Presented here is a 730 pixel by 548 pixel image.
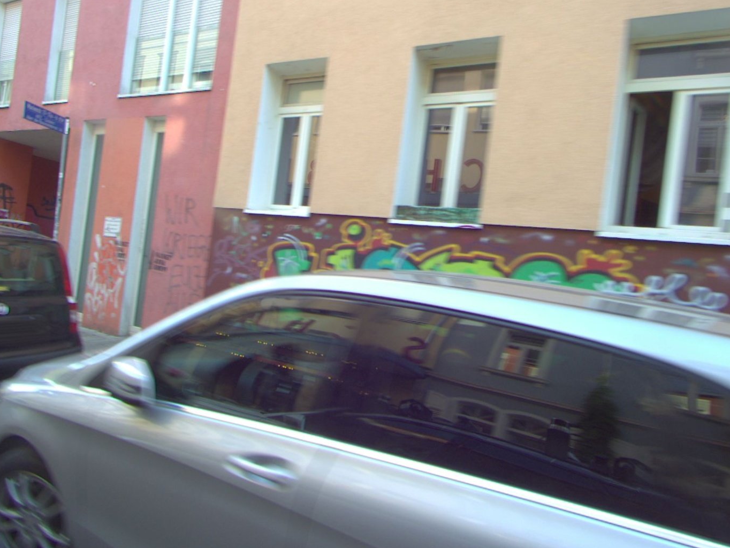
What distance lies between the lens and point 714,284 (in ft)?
14.0

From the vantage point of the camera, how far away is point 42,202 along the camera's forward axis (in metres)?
12.4

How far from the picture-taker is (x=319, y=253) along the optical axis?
19.8 ft

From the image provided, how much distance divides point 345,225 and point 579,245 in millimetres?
2433

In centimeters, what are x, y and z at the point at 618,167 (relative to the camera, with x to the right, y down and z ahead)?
(234, -94, 498)

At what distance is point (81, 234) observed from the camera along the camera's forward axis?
8755 mm

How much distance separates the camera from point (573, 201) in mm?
4822

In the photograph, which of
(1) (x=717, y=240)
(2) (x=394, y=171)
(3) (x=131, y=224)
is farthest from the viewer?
(3) (x=131, y=224)

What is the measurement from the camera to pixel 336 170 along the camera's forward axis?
6.03 metres

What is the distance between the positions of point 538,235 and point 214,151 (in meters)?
4.42

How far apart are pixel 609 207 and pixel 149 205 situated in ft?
20.9

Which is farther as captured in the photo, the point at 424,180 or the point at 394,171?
the point at 424,180

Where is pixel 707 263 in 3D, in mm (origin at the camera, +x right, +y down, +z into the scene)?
(2728, -83, 4307)

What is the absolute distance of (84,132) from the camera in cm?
867

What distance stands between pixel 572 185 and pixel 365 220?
211 centimetres

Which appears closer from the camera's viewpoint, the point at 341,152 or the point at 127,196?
the point at 341,152

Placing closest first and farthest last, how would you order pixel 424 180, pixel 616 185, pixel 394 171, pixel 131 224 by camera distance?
pixel 616 185 < pixel 394 171 < pixel 424 180 < pixel 131 224

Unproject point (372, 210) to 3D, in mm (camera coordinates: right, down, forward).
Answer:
(83, -664, 5721)

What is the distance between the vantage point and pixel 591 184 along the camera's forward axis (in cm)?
476

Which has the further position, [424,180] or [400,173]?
[424,180]

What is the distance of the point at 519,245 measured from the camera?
5008mm

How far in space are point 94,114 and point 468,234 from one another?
665 cm

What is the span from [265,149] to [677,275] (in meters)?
4.78
